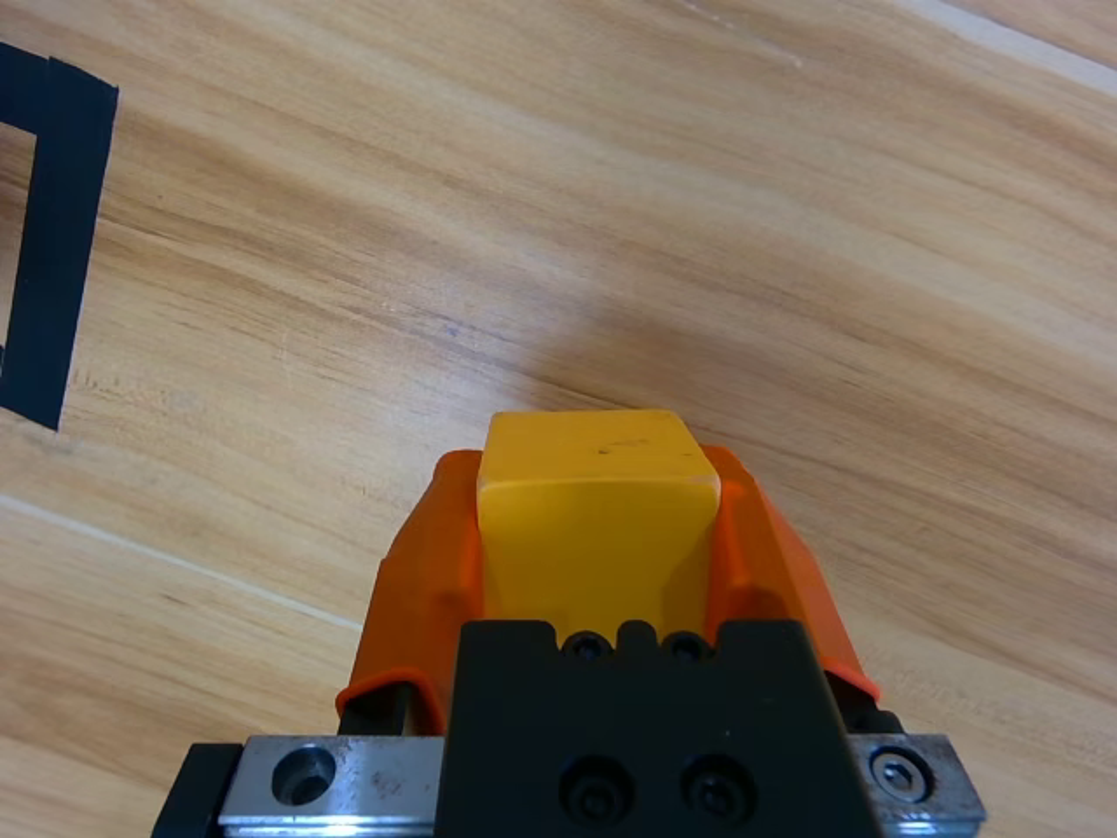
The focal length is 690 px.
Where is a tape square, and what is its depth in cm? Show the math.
Location: (51, 226)
Endpoints: (59, 61), (59, 428)
Size in pixels = 428 − 61 = 367 px
Physical size ≈ 10.3 cm
Depth = focal length × physical size / size in pixels = 690 × 10.3 / 367 = 19.4 cm
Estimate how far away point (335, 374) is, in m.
0.198
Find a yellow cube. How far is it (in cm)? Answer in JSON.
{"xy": [597, 507], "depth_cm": 11.5}
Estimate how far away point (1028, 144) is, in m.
0.171
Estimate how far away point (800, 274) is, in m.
0.183
